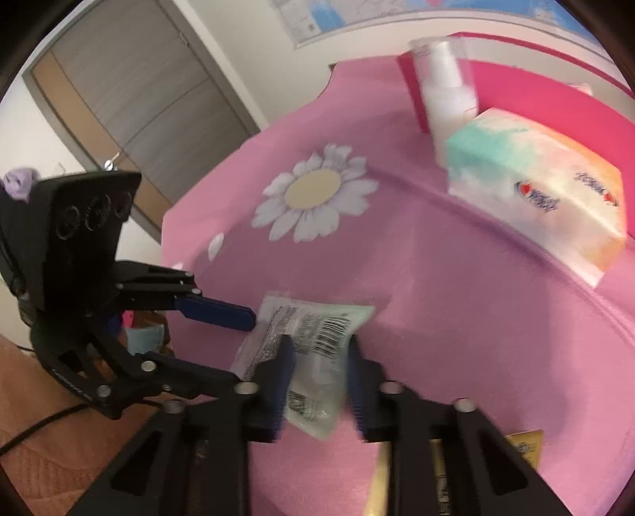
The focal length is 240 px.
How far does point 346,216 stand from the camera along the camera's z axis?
0.192m

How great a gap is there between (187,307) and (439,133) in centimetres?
23.1

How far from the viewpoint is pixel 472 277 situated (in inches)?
4.89

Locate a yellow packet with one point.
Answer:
(524, 449)

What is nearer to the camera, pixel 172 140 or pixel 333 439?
pixel 333 439

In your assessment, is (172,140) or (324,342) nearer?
(324,342)

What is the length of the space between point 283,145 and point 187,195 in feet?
0.683

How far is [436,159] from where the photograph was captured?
0.180 meters

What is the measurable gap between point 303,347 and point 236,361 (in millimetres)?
55

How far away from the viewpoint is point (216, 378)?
10.4 centimetres

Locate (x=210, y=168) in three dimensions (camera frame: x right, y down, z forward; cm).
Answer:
(-62.7, -64.0, 120.8)

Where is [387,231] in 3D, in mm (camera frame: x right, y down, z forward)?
(48, -34, 168)

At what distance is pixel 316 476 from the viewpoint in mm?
99

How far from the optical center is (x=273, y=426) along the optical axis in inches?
2.47

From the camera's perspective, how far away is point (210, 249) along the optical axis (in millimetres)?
248

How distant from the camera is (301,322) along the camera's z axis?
147 millimetres

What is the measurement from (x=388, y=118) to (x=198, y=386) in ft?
1.128

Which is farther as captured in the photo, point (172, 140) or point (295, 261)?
point (172, 140)
